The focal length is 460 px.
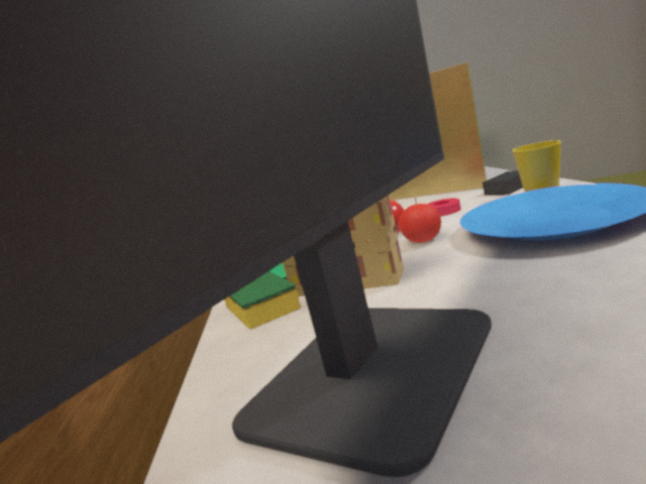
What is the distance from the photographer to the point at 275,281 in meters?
0.62

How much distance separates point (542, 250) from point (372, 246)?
21.7 cm

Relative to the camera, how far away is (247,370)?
0.47m

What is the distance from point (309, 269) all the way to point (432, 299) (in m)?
0.21

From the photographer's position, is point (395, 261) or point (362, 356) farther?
point (395, 261)

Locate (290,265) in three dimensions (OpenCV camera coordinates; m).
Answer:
(-0.045, 0.032, 0.627)

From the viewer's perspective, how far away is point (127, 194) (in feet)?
0.70

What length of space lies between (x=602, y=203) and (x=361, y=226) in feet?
1.27

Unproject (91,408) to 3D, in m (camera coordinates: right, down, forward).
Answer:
(-0.386, 0.278, 0.764)

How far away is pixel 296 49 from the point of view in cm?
33.6

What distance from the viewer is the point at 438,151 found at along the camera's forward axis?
1.901ft

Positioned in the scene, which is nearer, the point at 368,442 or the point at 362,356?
the point at 368,442

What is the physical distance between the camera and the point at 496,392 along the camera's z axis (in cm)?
34.1

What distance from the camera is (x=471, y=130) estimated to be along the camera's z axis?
978 mm

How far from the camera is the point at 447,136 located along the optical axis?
1009 mm

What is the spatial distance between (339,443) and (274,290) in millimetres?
286

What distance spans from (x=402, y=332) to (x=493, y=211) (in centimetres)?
40.4

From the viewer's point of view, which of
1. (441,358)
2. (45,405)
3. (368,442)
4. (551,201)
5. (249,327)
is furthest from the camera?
(551,201)

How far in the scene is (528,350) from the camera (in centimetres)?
38.3

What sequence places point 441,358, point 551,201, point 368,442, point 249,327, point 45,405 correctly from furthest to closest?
point 551,201 → point 249,327 → point 441,358 → point 368,442 → point 45,405

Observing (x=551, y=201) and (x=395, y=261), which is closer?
(x=395, y=261)

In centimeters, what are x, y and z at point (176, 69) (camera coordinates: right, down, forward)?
(-7.8, -9.2, 24.3)

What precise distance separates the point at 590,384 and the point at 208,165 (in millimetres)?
300
